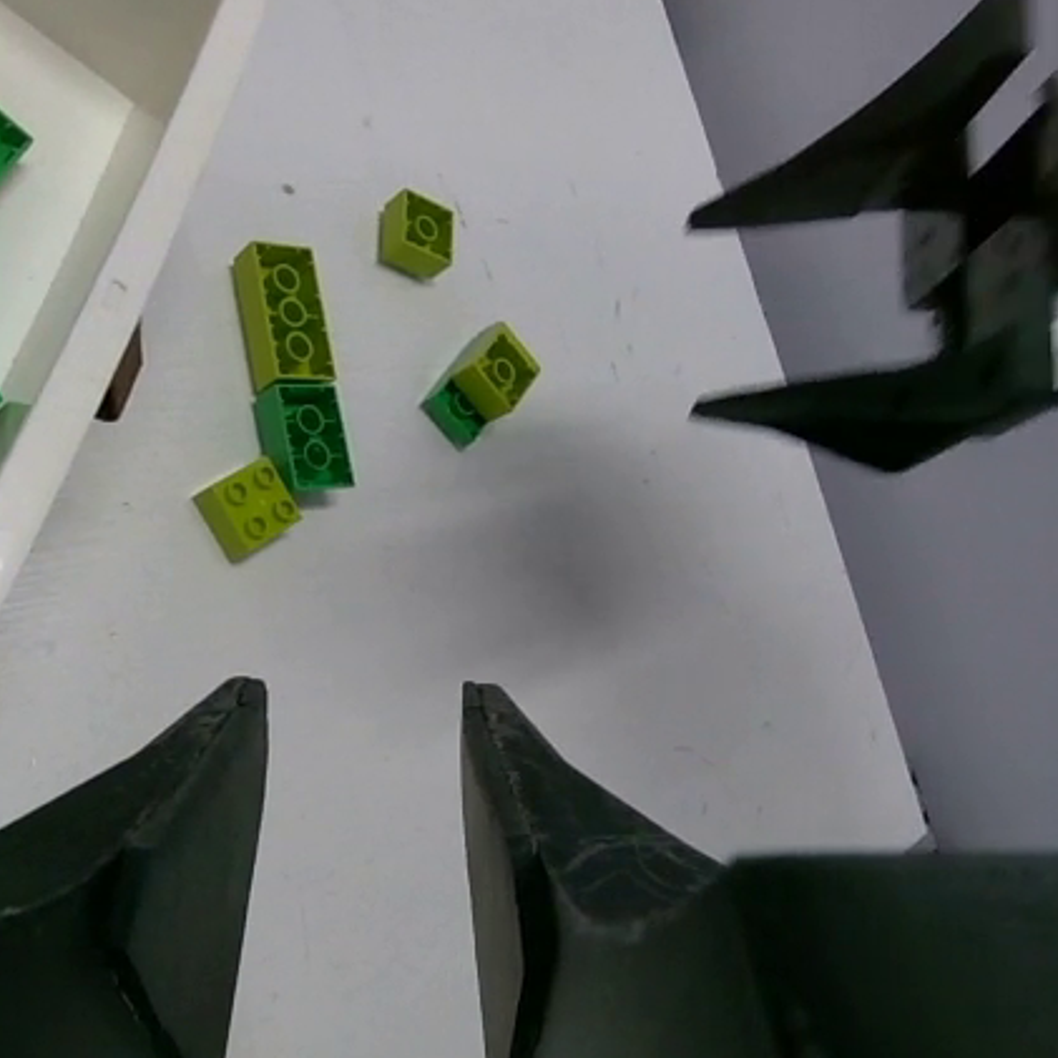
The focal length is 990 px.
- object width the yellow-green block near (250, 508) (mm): 36
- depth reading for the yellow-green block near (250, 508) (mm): 410
